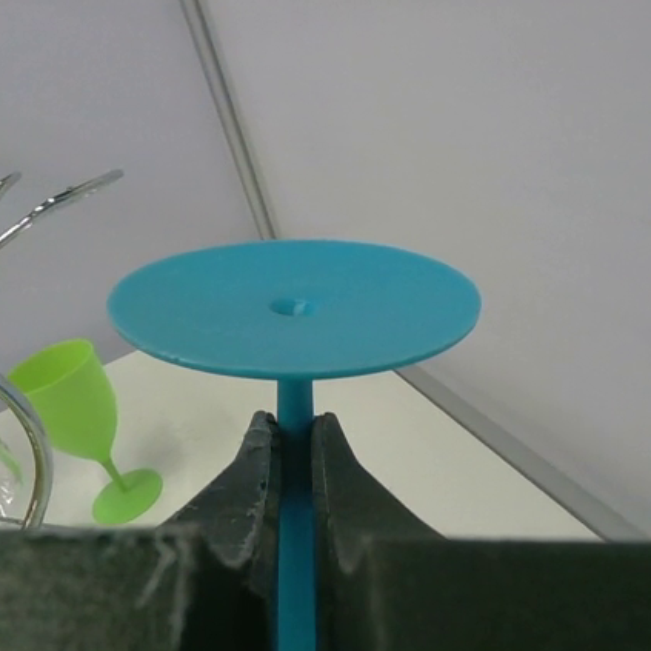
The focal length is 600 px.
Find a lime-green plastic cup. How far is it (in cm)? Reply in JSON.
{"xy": [62, 380], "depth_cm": 49.7}
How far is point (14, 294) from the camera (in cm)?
86.9
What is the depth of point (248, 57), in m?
0.741
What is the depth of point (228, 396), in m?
0.716
